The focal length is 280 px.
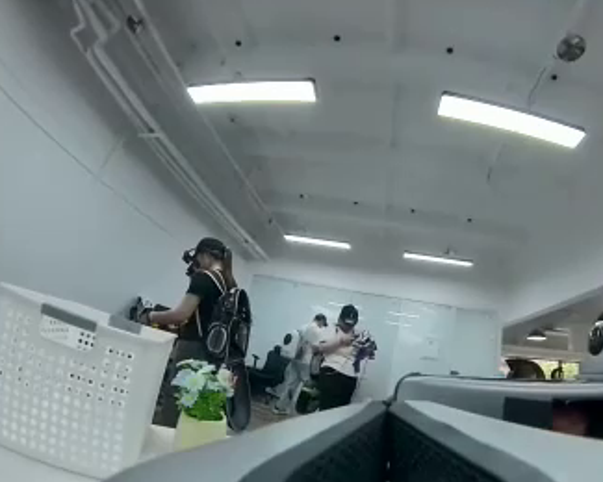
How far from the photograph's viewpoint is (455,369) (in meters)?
4.259

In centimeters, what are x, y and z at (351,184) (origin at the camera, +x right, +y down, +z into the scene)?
(79.0, -93.8, 453.0)

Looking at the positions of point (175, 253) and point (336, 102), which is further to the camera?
point (175, 253)

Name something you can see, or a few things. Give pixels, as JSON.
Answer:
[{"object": "basket", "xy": [76, 380]}]

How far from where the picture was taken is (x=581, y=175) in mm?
2421

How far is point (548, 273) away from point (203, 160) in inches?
220.72

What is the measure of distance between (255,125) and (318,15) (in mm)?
1857

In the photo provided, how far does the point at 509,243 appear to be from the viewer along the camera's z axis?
4.362m

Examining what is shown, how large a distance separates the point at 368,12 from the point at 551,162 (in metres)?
2.759

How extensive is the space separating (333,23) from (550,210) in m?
4.016

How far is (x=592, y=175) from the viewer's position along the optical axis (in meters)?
2.311

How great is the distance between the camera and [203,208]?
4813 millimetres

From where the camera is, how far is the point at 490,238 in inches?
173.66

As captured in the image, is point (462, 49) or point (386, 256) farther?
point (386, 256)

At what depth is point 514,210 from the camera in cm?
359.0

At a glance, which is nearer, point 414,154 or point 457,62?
point 457,62

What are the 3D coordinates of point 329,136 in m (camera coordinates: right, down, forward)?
(0.325, -1.396, 3.661)

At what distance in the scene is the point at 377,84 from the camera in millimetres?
2699
